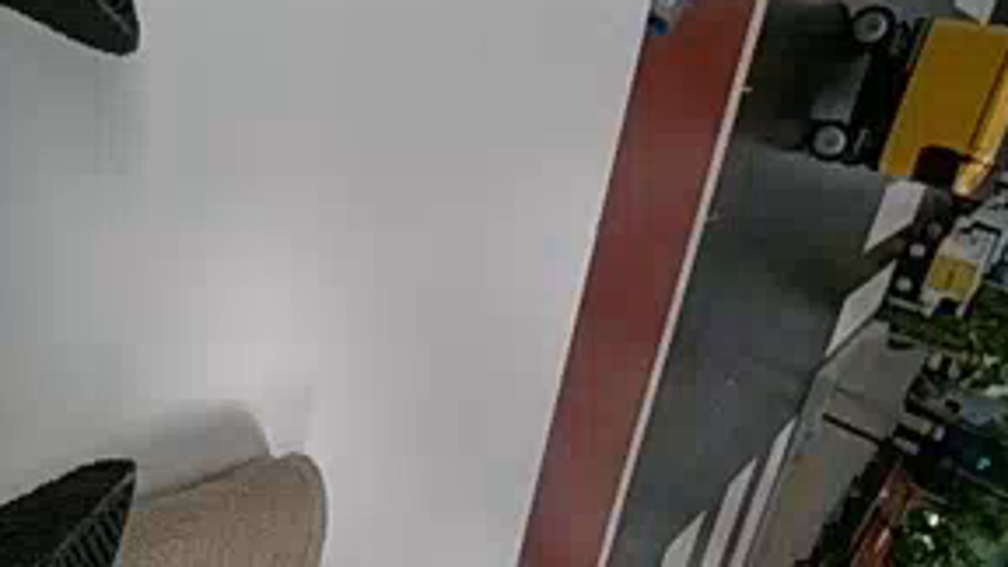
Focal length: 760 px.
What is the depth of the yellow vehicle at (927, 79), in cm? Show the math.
True span ~ 71.0 cm
Opposite edges: (901, 176), (944, 17)
Apparent span = sqrt((944 - 901)**2 + (176 - 17)**2) = 165 px
Distance from the camera = focal length * true span / apparent span = 760 * 71.0 / 165 = 327.0 cm
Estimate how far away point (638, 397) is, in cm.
318.9
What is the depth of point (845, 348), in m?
6.436
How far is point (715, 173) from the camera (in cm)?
296.5
